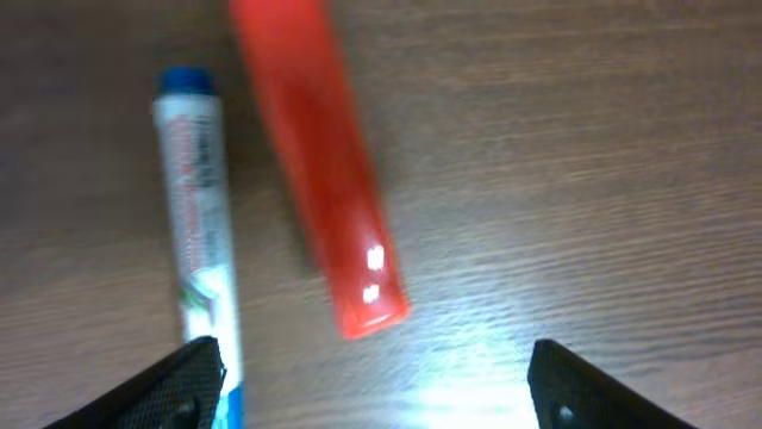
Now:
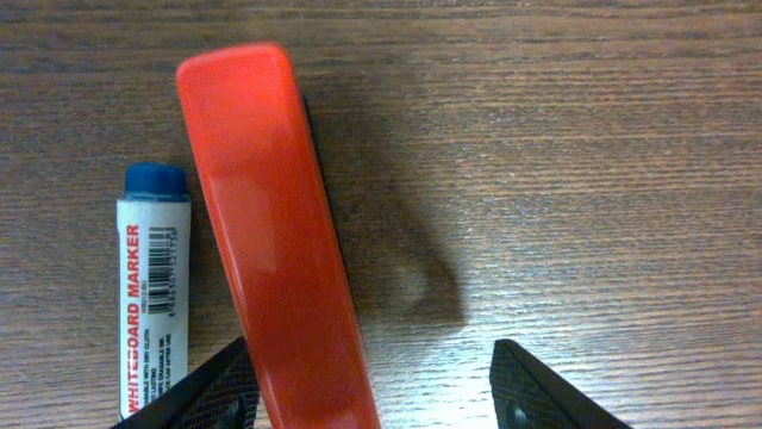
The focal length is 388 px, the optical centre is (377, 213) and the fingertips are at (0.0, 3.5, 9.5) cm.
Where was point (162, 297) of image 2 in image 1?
[210, 174]
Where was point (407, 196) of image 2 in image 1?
[392, 89]
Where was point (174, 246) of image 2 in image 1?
[214, 133]
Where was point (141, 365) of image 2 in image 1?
[201, 229]
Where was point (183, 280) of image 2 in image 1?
[222, 160]
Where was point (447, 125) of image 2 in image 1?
[417, 30]
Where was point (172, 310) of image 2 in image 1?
[217, 185]
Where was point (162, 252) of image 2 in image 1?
[206, 137]
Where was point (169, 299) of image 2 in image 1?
[215, 176]
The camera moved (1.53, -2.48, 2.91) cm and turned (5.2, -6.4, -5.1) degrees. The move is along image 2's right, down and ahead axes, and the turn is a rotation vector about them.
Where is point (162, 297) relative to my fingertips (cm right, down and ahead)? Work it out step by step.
Match in image 1: (210, 174)
Lens distortion: small
Corrected for the turn = (210, 174) rotated by (-5.2, 6.4, 5.1) degrees = (262, 198)
Shift in x = 262 - 162 = 100 px
Pixels from centre = 262 - 377 = -115 px
Depth = (focal length * move right - pixels from centre * move ahead) / shift = (388 * 1.53 - (-115) * 2.91) / 100 = (593.64 - (-334.65)) / 100 = 928.29 / 100 = 9.3 cm
Right of the camera = (x - centre x) * depth / focal length = (162 - 377) * 9.3 / 388 = -5.2 cm
Down from the camera = (y - centre y) * depth / focal length = (297 - 213) * 9.3 / 388 = 2.0 cm
From the fingertips = (right, down, depth) - fingertips = (-5.2, 2.0, 9.3) - (0.0, 3.5, 9.5) = (-5.2, -1.5, -0.2) cm
Would the fingertips close on that exact spot? no
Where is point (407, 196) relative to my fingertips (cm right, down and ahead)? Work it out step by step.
Match in image 1: (392, 89)
Lens distortion: small
Corrected for the turn = (392, 89) rotated by (-5.2, 6.4, 5.1) degrees = (444, 129)
Shift in y = 129 - 196 = -67 px
Pixels from centre = 129 - 213 = -84 px
Depth = (focal length * move down - pixels from centre * move ahead) / shift = (388 * (-2.48) - (-84) * 2.91) / (-67) = (-962.24 - (-244.44)) / (-67) = -717.8 / (-67) = 10.7 cm
Right of the camera = (x - centre x) * depth / focal length = (407 - 377) * 10.7 / 388 = 0.8 cm
Down from the camera = (y - centre y) * depth / focal length = (196 - 213) * 10.7 / 388 = -0.5 cm
From the fingertips = (right, down, depth) - fingertips = (0.8, -0.5, 10.7) - (0.0, 3.5, 9.5) = (0.8, -4.0, 1.2) cm
Would the fingertips close on that exact spot? no
